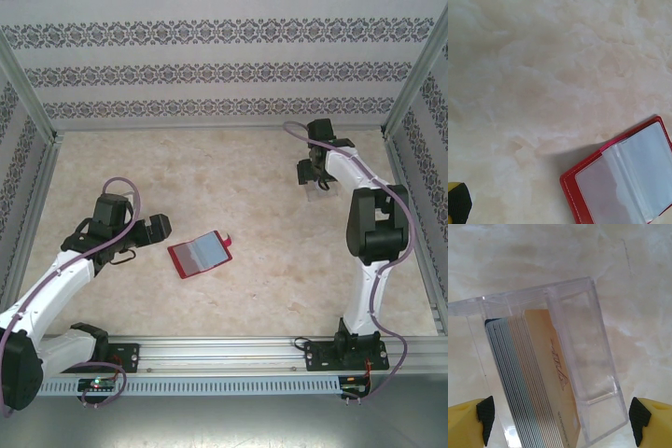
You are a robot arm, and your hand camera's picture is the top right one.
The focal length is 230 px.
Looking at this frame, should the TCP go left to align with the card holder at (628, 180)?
No.
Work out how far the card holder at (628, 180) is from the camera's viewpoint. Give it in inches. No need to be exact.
10 in.
